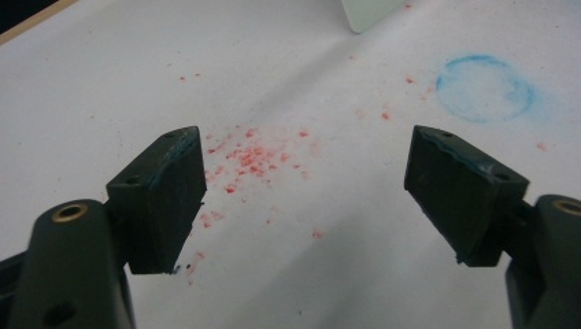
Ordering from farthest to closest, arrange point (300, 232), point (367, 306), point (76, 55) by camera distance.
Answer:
point (76, 55), point (300, 232), point (367, 306)

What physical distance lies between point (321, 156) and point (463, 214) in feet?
0.274

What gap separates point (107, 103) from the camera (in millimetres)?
218

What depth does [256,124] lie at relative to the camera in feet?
0.585

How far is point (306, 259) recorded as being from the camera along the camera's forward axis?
13.1 centimetres

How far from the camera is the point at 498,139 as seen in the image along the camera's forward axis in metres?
0.141

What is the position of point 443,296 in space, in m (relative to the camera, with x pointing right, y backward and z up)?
(0.058, -0.113, -0.050)

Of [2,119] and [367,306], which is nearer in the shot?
[367,306]

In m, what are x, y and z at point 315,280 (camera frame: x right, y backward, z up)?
(0.011, -0.125, -0.049)

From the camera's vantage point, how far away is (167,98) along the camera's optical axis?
0.681ft

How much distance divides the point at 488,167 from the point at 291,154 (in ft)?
0.327

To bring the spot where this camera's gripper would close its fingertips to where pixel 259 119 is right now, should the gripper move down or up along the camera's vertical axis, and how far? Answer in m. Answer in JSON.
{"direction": "up", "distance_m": 0.022}

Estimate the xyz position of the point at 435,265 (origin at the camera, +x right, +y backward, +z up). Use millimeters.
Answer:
(58, -119, -40)

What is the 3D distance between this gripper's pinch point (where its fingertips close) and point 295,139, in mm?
60

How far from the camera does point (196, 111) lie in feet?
0.636

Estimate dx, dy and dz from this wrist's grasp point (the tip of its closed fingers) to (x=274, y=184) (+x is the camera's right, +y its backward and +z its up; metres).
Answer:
(-0.013, -0.046, -0.015)

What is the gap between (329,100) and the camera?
17.6 centimetres

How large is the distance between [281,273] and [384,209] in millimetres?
54

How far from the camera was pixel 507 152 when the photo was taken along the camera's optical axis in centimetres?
13.7

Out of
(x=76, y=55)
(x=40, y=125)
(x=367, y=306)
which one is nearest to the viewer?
(x=367, y=306)

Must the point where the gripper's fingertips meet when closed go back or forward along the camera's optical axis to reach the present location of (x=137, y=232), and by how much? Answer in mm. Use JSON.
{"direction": "back", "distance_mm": 33}

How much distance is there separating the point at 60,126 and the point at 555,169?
0.975 ft

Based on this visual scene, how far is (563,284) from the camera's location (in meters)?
0.054

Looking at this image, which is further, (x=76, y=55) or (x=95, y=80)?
(x=76, y=55)

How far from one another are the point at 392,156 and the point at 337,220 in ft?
0.140

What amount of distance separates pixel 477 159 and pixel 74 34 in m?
0.353

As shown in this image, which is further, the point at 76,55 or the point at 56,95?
the point at 76,55
